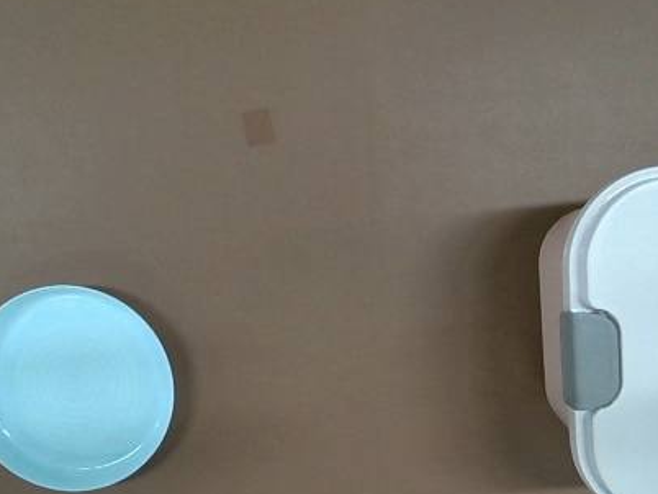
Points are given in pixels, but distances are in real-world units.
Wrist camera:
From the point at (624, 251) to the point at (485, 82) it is 212 millimetres.
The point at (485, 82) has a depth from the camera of 555 millimetres.
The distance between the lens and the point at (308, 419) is 563 millimetres.
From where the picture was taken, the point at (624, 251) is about 408 millimetres away.
